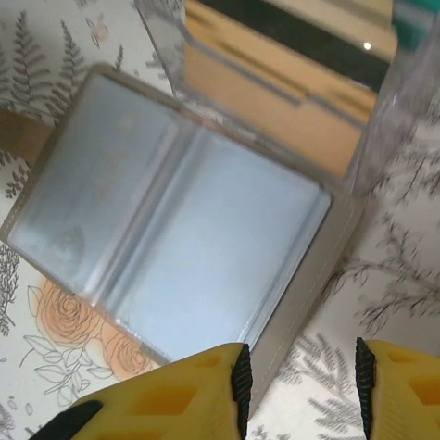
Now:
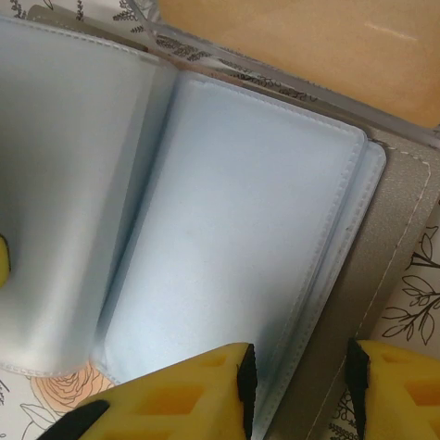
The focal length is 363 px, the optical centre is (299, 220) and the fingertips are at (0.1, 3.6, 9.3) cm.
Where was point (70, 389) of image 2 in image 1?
[71, 324]
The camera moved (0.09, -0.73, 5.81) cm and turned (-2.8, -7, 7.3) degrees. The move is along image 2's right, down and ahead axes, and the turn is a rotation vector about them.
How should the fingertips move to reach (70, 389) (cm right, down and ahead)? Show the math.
Same point in image 1: (71, 324)
Lens distortion: small
With the camera's turn undone = (71, 324) rotated by (2.8, 7, -7.3) degrees = (144, 322)
Shift in x = 144 - 70 = 74 px
Pixels from centre = 144 - 299 = -155 px
Depth = (focal length × move right - pixels from centre × move ahead) / shift = (363 × 0.09 - (-155) × 5.81) / 74 = (32.67 - (-900.55)) / 74 = 933.22 / 74 = 12.6 cm
Right of the camera = (x - centre x) × depth / focal length = (70 - 299) × 12.6 / 363 = -7.9 cm
Down from the camera = (y - centre y) × depth / focal length = (389 - 220) × 12.6 / 363 = 5.9 cm
Offset = (right, down, depth) - fingertips = (-7.9, 5.9, 12.6) - (0.1, 3.6, 9.3) = (-8.0, 2.3, 3.3) cm
Is that point where the fingertips would close? no
